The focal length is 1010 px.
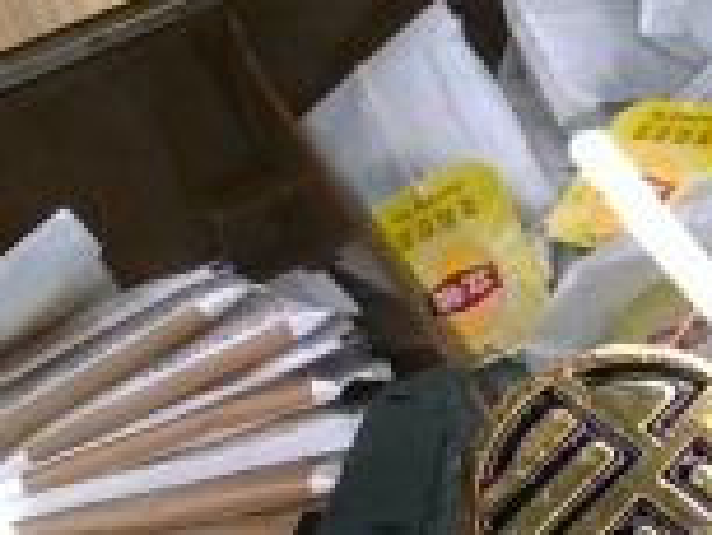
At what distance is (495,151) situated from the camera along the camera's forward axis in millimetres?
173

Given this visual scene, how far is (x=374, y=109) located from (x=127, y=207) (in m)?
0.049

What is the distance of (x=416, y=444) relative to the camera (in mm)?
86

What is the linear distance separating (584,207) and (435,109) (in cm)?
3.2

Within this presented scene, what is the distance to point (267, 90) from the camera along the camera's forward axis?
0.585 feet

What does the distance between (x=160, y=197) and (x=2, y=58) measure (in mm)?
36

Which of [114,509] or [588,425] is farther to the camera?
[114,509]

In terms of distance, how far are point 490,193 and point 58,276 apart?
72mm

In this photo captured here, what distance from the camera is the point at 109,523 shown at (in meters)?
0.141

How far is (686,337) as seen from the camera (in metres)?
0.141

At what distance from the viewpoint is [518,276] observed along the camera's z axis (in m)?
0.166

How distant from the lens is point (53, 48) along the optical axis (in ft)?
0.578

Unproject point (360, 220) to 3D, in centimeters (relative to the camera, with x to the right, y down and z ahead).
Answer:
(0.1, -0.7, 15.6)

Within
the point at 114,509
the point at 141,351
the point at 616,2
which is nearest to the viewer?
the point at 114,509

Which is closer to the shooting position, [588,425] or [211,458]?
[588,425]

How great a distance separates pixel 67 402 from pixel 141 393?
1.2 cm

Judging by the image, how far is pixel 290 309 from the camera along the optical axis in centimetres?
17.0

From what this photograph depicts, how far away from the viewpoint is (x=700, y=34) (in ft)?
0.607

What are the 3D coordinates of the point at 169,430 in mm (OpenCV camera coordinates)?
(-27, 24, 155)

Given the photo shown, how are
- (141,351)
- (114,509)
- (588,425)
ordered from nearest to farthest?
1. (588,425)
2. (114,509)
3. (141,351)

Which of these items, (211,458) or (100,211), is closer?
(211,458)

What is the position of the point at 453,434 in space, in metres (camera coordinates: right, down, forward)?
(0.009, 0.015, 0.092)

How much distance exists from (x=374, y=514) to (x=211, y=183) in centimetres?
13.3
